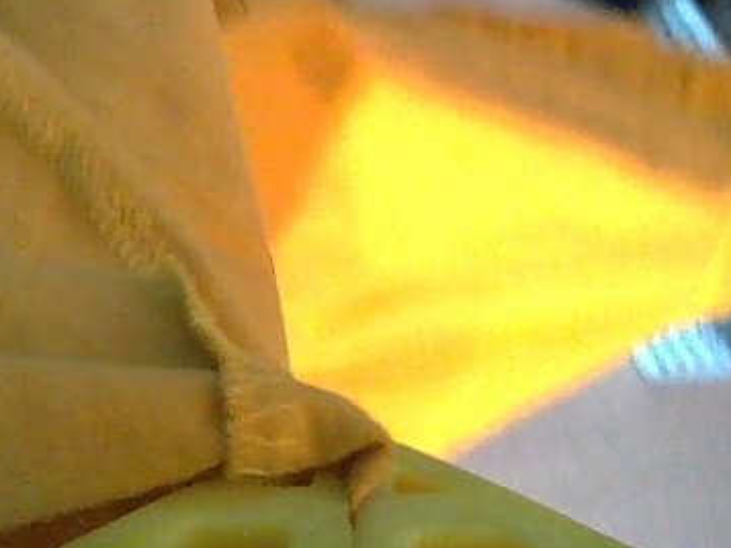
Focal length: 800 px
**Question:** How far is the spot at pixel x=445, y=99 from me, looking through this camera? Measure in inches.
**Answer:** 10.0

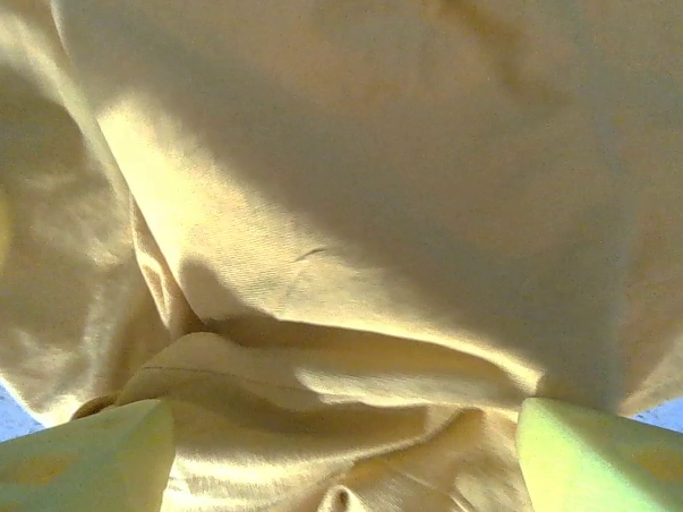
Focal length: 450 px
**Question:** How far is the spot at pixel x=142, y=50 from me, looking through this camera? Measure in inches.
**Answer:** 5.1

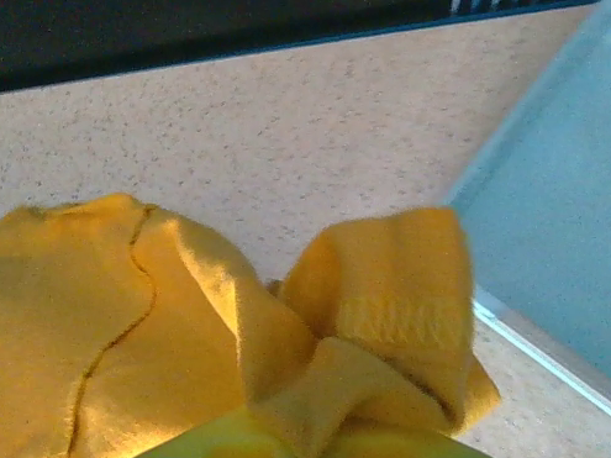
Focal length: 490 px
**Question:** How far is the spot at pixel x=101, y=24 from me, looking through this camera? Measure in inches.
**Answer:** 16.4

